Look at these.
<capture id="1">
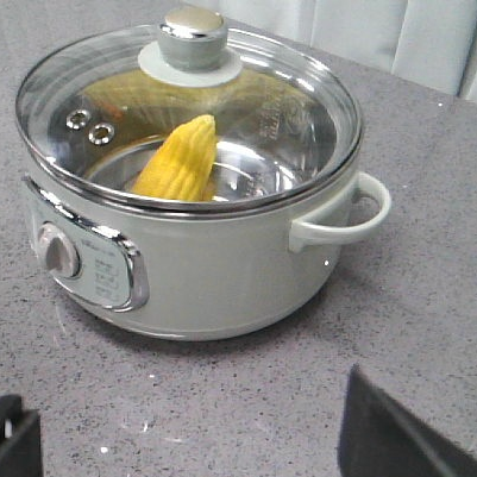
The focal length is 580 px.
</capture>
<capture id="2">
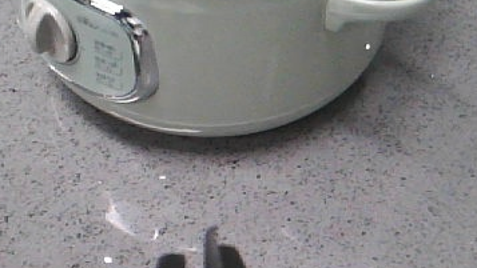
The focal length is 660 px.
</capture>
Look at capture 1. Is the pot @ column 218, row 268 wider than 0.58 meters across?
no
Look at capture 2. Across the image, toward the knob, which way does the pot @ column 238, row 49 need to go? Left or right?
left
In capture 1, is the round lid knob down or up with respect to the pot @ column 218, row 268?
up
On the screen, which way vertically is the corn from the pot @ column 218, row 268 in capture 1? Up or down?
up
